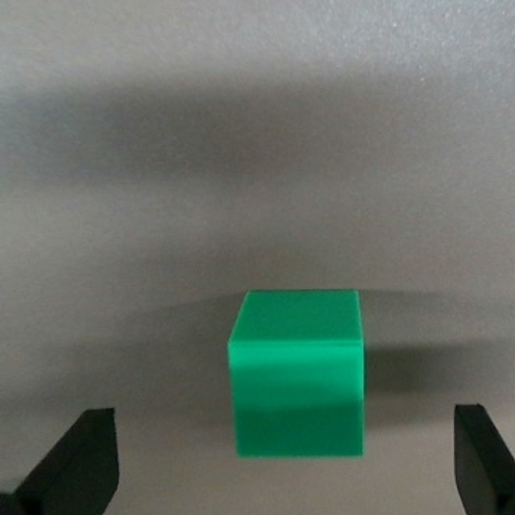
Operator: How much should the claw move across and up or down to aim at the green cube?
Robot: 0.4 cm right; 1.3 cm up
